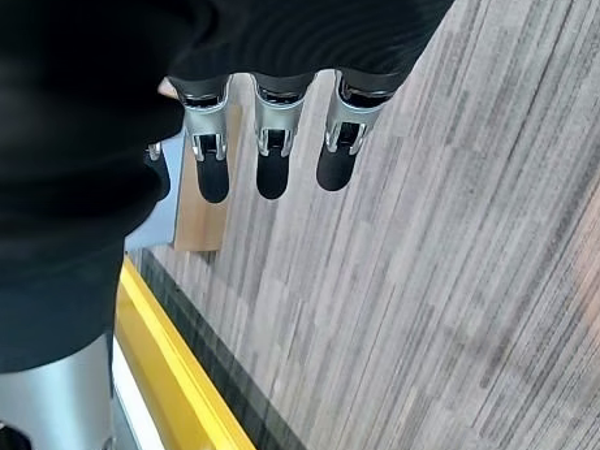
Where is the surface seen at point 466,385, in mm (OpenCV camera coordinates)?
(226, 222, 587)

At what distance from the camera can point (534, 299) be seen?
523mm

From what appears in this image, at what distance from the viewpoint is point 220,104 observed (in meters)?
0.15

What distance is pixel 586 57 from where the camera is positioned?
0.47 m

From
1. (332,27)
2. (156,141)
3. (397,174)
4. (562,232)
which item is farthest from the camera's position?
(397,174)

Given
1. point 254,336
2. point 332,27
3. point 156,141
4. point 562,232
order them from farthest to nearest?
1. point 254,336
2. point 562,232
3. point 332,27
4. point 156,141

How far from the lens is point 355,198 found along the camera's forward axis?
0.70 metres

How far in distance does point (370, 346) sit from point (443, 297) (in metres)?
0.17

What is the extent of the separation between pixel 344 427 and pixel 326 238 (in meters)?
0.35

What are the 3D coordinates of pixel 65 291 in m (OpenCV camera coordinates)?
(-0.035, 0.010, 0.057)

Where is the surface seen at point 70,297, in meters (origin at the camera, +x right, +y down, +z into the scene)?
(-0.035, 0.011, 0.058)

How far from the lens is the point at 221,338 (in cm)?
105.6

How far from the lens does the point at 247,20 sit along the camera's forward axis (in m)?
0.07

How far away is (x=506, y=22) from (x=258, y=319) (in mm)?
692

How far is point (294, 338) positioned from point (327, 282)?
0.540 ft

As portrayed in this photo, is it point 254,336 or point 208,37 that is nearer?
point 208,37

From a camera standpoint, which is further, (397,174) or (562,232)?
(397,174)

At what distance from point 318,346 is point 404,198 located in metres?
0.34

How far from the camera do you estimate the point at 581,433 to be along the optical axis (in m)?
0.49

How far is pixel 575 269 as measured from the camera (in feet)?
1.61

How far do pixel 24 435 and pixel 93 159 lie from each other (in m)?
0.05

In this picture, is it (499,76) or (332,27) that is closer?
(332,27)

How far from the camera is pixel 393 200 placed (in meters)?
0.65
